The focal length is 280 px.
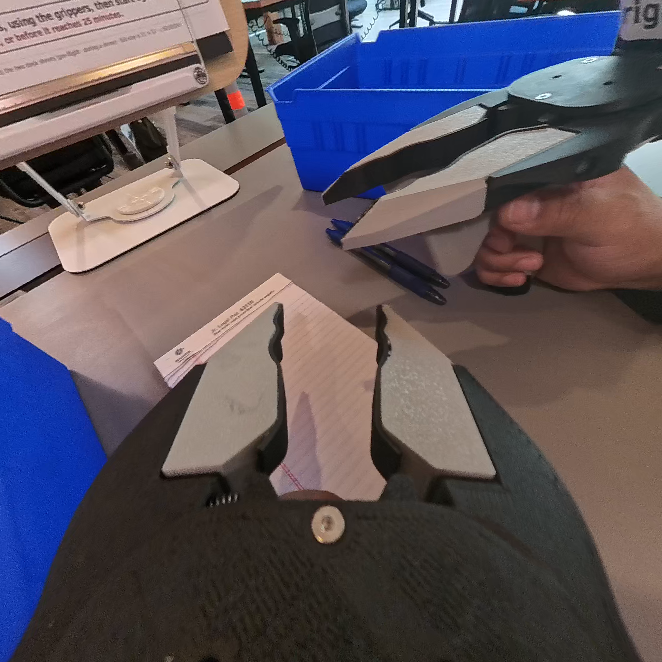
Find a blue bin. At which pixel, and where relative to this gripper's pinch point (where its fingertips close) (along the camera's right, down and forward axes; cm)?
[358,125], offset (2.6, -17.4, 10.2)

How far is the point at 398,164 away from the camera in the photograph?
0.536 feet

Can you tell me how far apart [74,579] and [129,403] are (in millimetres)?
189

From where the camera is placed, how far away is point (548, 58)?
0.302 m

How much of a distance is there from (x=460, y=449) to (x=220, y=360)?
75mm

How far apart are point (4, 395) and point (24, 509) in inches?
2.44

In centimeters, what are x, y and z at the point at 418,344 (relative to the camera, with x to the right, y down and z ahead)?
(3.2, 0.5, 10.2)

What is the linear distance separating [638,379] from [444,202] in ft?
0.550

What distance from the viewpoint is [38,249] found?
347mm

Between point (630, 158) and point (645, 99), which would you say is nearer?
point (645, 99)

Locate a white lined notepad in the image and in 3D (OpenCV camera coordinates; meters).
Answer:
(322, 376), at (-0.006, 0.032, 0.196)

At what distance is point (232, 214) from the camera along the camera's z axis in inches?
13.31

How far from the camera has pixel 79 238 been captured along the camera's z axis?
343mm

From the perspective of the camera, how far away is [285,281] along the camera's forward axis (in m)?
0.256

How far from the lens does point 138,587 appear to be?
0.140 ft

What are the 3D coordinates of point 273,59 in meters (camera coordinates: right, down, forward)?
(-0.752, -3.557, 3.639)

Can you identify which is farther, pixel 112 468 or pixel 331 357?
pixel 331 357

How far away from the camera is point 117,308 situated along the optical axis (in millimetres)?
266
